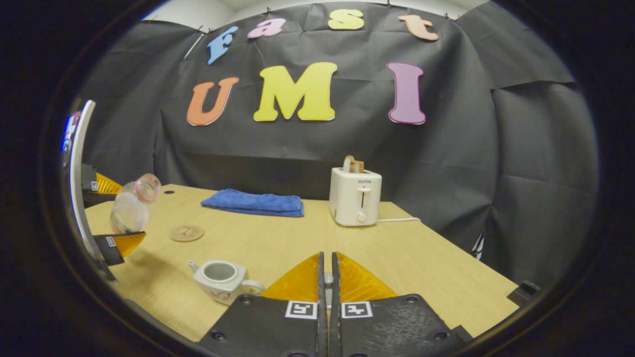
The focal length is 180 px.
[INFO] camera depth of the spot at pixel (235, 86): 71 cm.
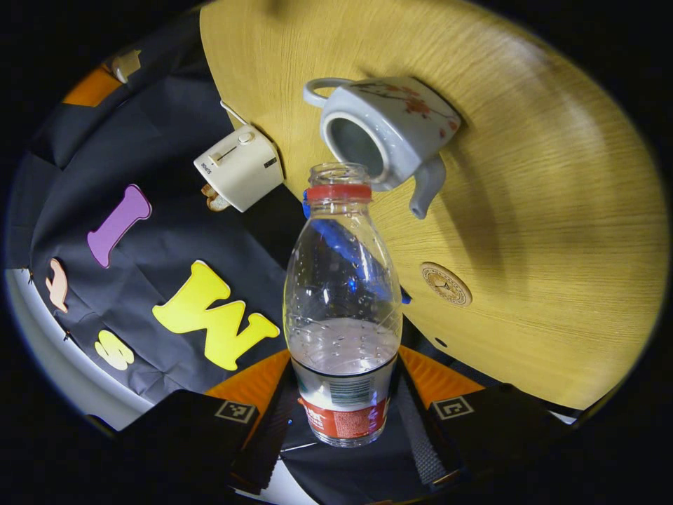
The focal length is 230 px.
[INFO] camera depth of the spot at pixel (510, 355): 29 cm.
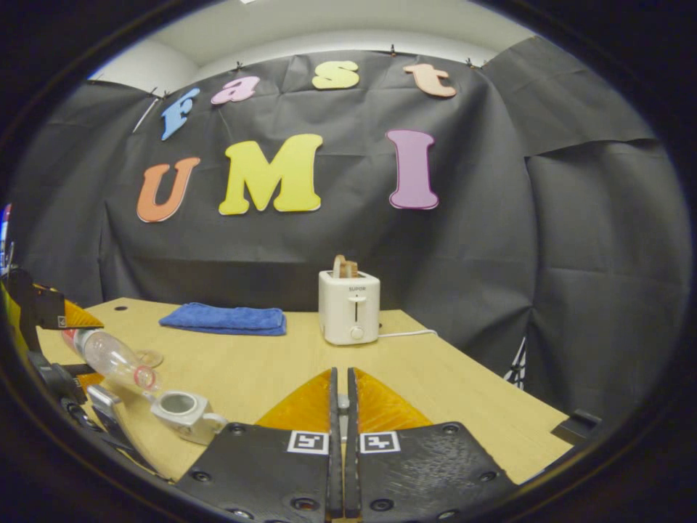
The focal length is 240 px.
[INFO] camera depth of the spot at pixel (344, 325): 48 cm.
